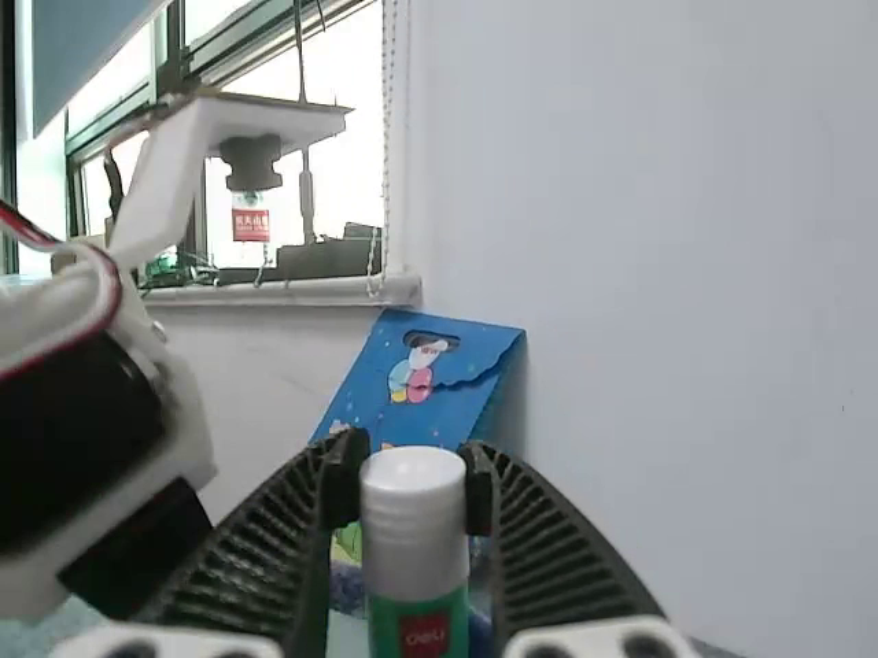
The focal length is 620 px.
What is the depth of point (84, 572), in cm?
9.6
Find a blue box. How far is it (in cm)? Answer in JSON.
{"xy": [427, 385], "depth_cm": 56.3}
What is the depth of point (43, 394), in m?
0.094
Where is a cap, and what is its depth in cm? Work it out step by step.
Pixel: (413, 485)
Edges: (412, 447), (416, 599)
Apparent span = sqrt((416 - 412)**2 + (599 - 447)**2) = 152 px
Actual span ~ 2.8 cm
Depth = focal length * actual span / apparent span = 620 * 2.8 / 152 = 11.4 cm
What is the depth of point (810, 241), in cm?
39.5
